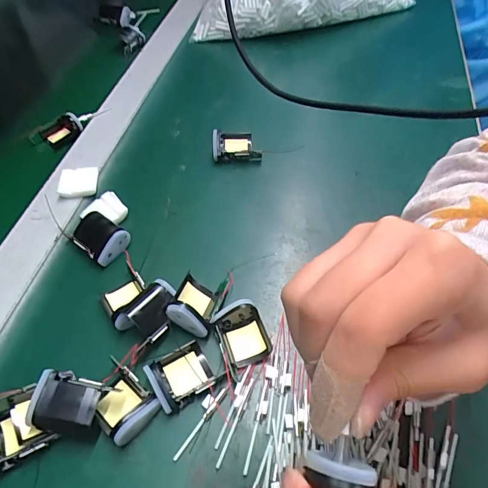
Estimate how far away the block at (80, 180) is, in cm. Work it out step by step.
Opposite edges: (58, 182), (97, 182)
True span ~ 4.0 cm
Span in the image = 97 - 58 = 39 px
Focal length ~ 390 px
Distance from the camera = focal length * true span / span in the image = 390 * 4.0 / 39 = 40.0 cm
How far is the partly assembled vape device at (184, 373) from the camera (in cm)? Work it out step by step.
Opposite edges: (154, 392), (208, 363)
True span ~ 4.4 cm
Span in the image = sqrt((208 - 154)**2 + (392 - 363)**2) = 61 px
Distance from the camera = focal length * true span / span in the image = 390 * 4.4 / 61 = 28.1 cm
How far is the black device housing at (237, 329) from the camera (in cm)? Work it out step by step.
Opposite edges: (228, 304), (257, 362)
True span ~ 4.9 cm
Span in the image = sqrt((257 - 228)**2 + (362 - 304)**2) = 65 px
Distance from the camera = focal length * true span / span in the image = 390 * 4.9 / 65 = 29.4 cm
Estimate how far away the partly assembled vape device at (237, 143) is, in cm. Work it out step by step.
Opposite edges: (212, 152), (262, 152)
True span ~ 5.4 cm
Span in the image = 262 - 212 = 50 px
Distance from the camera = focal length * true span / span in the image = 390 * 5.4 / 50 = 42.1 cm
